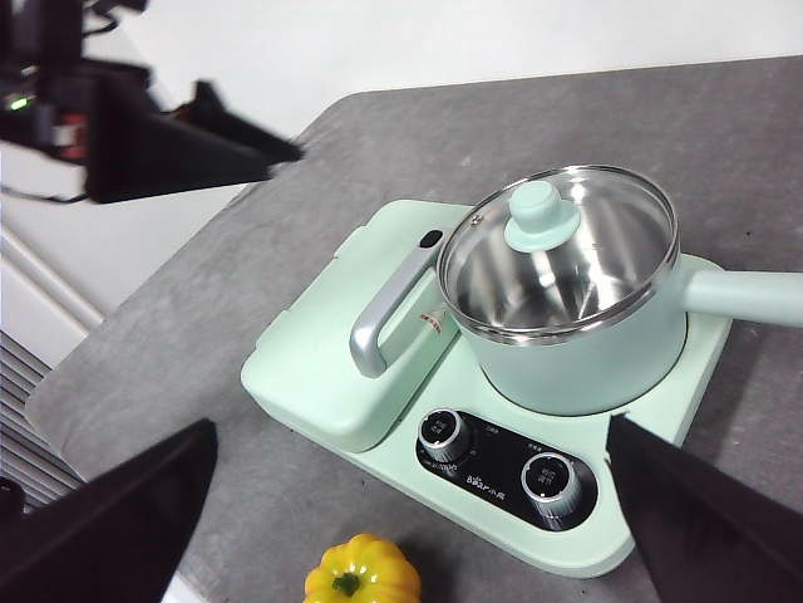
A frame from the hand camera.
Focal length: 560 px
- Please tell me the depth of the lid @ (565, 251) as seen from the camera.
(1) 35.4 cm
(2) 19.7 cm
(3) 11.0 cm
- 1
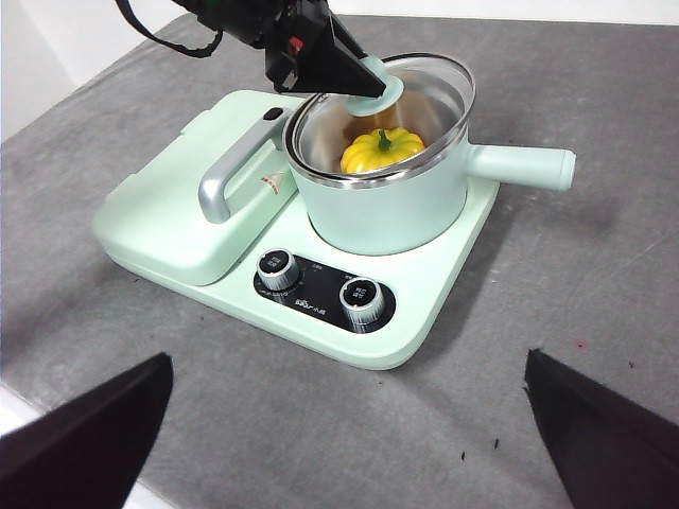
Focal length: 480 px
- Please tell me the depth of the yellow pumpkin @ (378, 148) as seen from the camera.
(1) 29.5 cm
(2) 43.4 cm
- 2
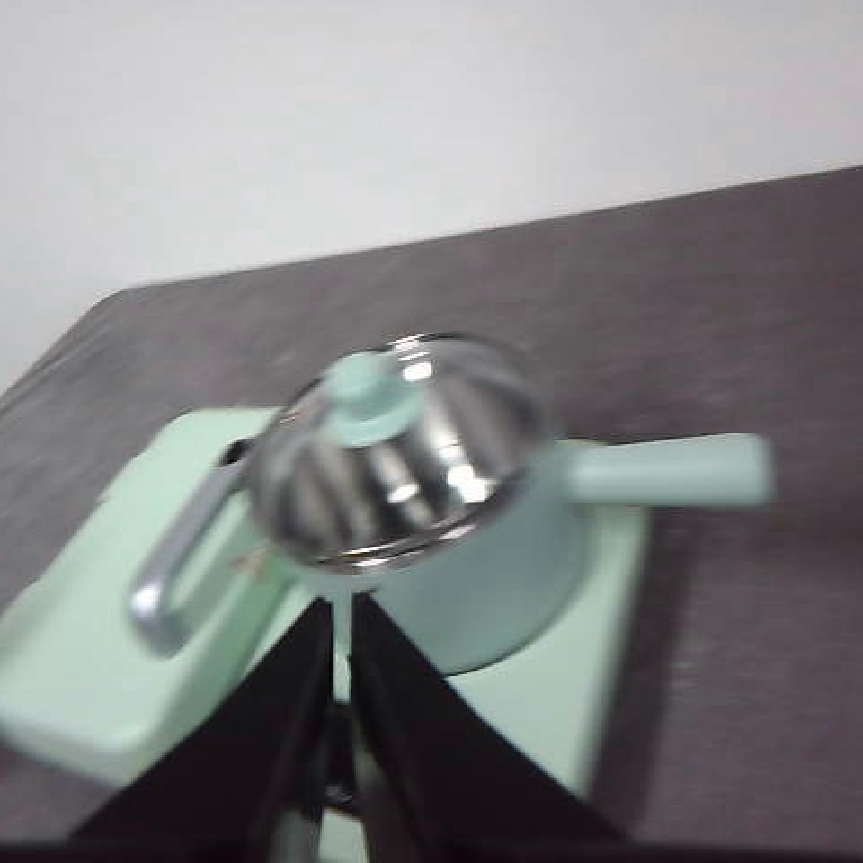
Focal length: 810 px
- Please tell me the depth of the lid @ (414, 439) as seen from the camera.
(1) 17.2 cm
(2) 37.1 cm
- 2
